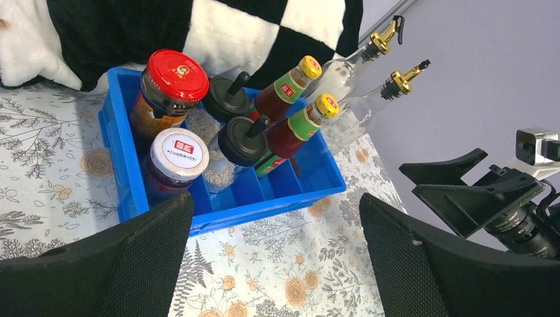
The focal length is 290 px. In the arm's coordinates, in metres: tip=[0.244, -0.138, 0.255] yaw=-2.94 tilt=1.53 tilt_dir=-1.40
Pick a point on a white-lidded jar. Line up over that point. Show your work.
White-lidded jar: at (175, 162)
Spot straight below the gripper: (141, 288)
Error right in the image ≈ -0.022 m, after correcting for the viewing angle (in raw pixels, the point is right of the landing spot)
Error up in the image ≈ 0.101 m
Image right, in the arm's axes = (cos(yaw), sin(yaw)) = (cos(-2.94), sin(-2.94)) = (-0.980, -0.200)
Image up, in the arm's axes = (-sin(yaw), cos(yaw)) = (0.200, -0.980)
Move = error right × image right + error up × image up = -0.022 × (-0.980, -0.200) + 0.101 × (0.200, -0.980) = (0.042, -0.095) m
Goal = tip + move = (0.244, -0.138) + (0.042, -0.095) = (0.286, -0.233) m
Length of the move = √(0.042² + (-0.095)²) = 0.104 m
Lined up already (within 0.02 m)? 0.104 ≥ 0.02, so no
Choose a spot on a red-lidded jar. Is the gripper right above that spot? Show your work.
Red-lidded jar: at (174, 85)
Spot straight below the gripper: (141, 288)
Error right in the image ≈ -0.054 m, after correcting for the viewing angle (in raw pixels, the point is right of the landing spot)
Error up in the image ≈ 0.158 m
Image right, in the arm's axes = (cos(yaw), sin(yaw)) = (cos(-2.94), sin(-2.94)) = (-0.980, -0.200)
Image up, in the arm's axes = (-sin(yaw), cos(yaw)) = (0.200, -0.980)
Move = error right × image right + error up × image up = -0.054 × (-0.980, -0.200) + 0.158 × (0.200, -0.980) = (0.085, -0.144) m
Goal = tip + move = (0.244, -0.138) + (0.085, -0.144) = (0.329, -0.282) m
Length of the move = √(0.085² + (-0.144)²) = 0.167 m
Lined up (within 0.02 m)? 0.167 ≥ 0.02, so no
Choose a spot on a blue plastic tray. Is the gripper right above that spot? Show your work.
Blue plastic tray: at (240, 208)
Spot straight below the gripper: (141, 288)
Error right in the image ≈ 0.066 m
Error up in the image ≈ 0.083 m
Image right, in the arm's axes = (cos(yaw), sin(yaw)) = (cos(-2.94), sin(-2.94)) = (-0.980, -0.200)
Image up, in the arm's axes = (-sin(yaw), cos(yaw)) = (0.200, -0.980)
Move = error right × image right + error up × image up = 0.066 × (-0.980, -0.200) + 0.083 × (0.200, -0.980) = (-0.048, -0.095) m
Goal = tip + move = (0.244, -0.138) + (-0.048, -0.095) = (0.196, -0.233) m
Length of the move = √((-0.048)² + (-0.095)²) = 0.106 m
Lined up (within 0.02 m)? 0.106 ≥ 0.02, so no
